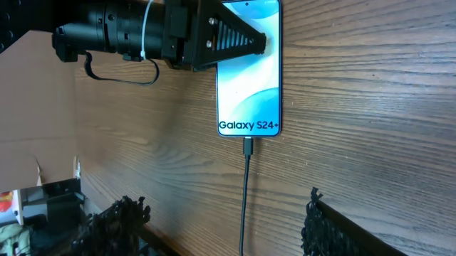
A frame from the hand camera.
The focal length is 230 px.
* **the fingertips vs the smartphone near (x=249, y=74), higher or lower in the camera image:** lower
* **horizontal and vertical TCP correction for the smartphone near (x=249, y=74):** 27 millimetres right; 13 millimetres up
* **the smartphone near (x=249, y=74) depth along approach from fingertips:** 209 millimetres
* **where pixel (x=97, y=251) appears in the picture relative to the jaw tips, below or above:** below
